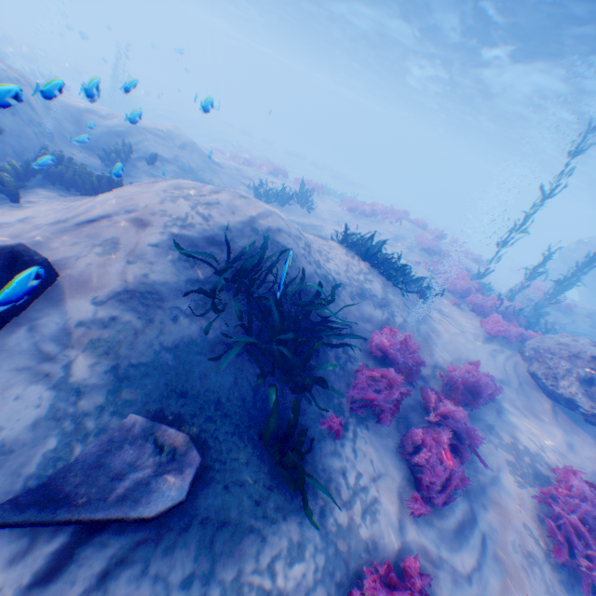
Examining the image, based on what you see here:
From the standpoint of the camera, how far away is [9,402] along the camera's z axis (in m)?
3.05

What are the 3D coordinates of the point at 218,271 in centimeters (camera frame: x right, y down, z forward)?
(-124, -41, 464)

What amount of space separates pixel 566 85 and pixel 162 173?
23.1 m

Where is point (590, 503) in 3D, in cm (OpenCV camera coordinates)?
(511, 359, 520)

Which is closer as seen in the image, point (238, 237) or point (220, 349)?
point (220, 349)

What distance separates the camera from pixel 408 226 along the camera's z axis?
746 inches

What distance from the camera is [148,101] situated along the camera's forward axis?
32.9 m

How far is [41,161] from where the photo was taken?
6.98 m

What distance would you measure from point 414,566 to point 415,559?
125 millimetres

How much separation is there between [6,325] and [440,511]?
6.41 m

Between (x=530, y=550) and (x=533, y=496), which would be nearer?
(x=530, y=550)

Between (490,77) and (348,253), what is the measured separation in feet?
75.2

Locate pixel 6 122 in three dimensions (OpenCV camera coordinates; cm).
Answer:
(-776, -468, 795)

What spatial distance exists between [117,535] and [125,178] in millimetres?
10402

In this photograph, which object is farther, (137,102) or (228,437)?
(137,102)

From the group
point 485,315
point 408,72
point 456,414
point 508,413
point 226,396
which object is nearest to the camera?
point 226,396

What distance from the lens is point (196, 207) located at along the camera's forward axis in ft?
18.6

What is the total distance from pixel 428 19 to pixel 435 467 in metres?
24.0

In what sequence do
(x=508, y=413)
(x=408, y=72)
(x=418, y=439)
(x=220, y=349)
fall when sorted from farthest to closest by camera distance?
(x=408, y=72), (x=508, y=413), (x=418, y=439), (x=220, y=349)

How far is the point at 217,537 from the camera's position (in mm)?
3094

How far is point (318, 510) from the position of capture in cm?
369

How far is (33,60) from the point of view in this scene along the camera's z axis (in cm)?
2586

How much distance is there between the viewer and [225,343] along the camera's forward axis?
453 cm
